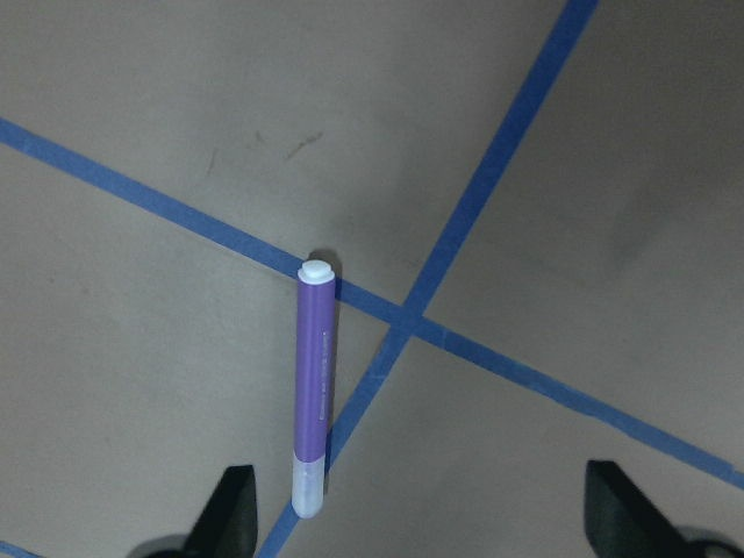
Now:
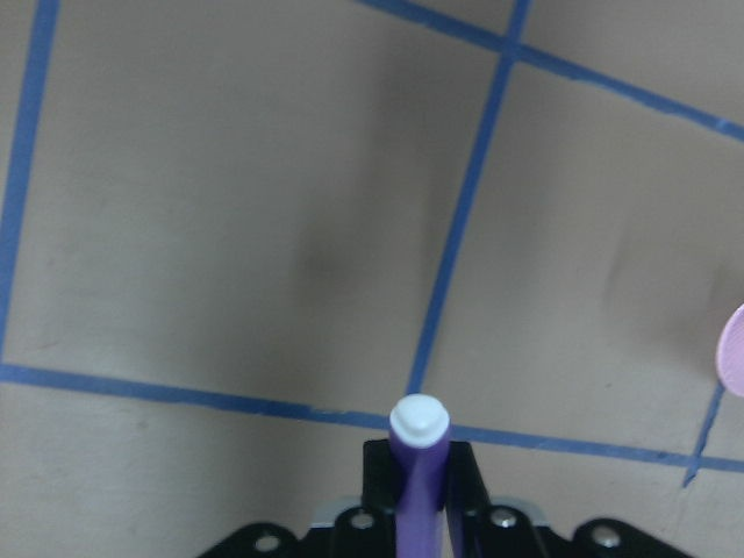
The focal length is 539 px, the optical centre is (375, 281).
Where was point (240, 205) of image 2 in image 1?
out of view
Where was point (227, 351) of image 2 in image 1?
[668, 378]
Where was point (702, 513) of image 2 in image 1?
out of view
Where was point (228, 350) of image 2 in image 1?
[670, 377]
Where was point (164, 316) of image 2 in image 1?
[618, 318]
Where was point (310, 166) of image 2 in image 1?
out of view
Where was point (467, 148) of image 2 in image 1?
out of view
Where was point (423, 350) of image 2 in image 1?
out of view
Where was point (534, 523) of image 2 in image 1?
on the gripper
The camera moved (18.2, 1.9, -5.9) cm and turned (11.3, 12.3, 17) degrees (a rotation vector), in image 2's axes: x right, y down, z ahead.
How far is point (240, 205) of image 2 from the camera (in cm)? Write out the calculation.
In image 1: out of view, so can't triangulate
Depth ≈ 30.6 cm
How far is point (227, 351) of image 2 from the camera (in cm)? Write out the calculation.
In image 1: (668, 378)
Lens distortion: small
With the camera's turn undone = (668, 378) rotated by (-11.3, -12.3, -17) degrees = (570, 406)
Disparity in x = 570 - 227 = 343 px
Pixels from centre = 570 - 375 = 195 px
Depth = (focal length · move right - pixels from centre · move ahead) / disparity = (539 · 18.2 - 195 · (-5.9)) / 343 = (9809.8 - (-1150.5)) / 343 = 10960.3 / 343 = 32.0 cm
